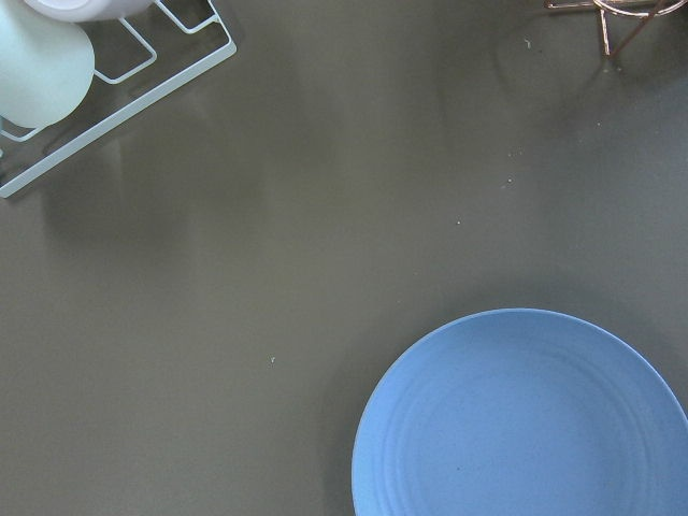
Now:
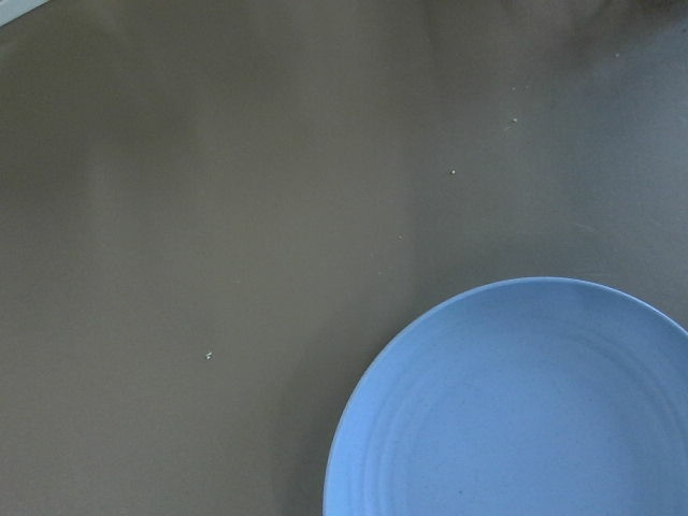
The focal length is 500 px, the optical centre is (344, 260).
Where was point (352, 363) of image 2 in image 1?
[377, 369]
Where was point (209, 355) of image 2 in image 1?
[273, 359]
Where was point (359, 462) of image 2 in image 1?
[380, 442]
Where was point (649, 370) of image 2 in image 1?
[613, 382]
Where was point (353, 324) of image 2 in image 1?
[378, 339]
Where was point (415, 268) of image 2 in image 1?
[427, 297]
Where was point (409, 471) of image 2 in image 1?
[418, 451]
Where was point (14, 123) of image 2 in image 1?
[137, 189]
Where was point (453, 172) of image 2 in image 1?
[458, 222]
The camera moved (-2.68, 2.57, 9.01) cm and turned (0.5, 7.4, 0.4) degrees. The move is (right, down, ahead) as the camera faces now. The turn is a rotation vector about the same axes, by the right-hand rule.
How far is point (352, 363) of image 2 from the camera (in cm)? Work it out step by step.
Same point in image 1: (377, 369)
Lens distortion: small
Corrected for the turn = (377, 369) rotated by (-0.5, -7.4, -0.4) degrees = (313, 374)
Parallax in x = 313 − 352 = -39 px
Pixels from centre = 313 − 344 = -31 px
Depth = (focal length × move right − pixels from centre × move ahead) / parallax = (500 × (-2.68) − (-31) × 9.01) / (-39) = (-1340 − (-279.31)) / (-39) = -1060.69 / (-39) = 27.2 cm
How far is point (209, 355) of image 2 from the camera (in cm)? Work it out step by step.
Same point in image 1: (273, 359)
Lens distortion: small
Corrected for the turn = (273, 359) rotated by (-0.5, -7.4, -0.4) degrees = (206, 367)
Parallax in y = 367 − 355 = 12 px
Pixels from centre = 367 − 260 = 107 px
Depth = (focal length × move down − pixels from centre × move ahead) / parallax = (500 × 2.57 − 107 × 9.01) / 12 = (1285 − 964.07) / 12 = 320.93 / 12 = 26.7 cm
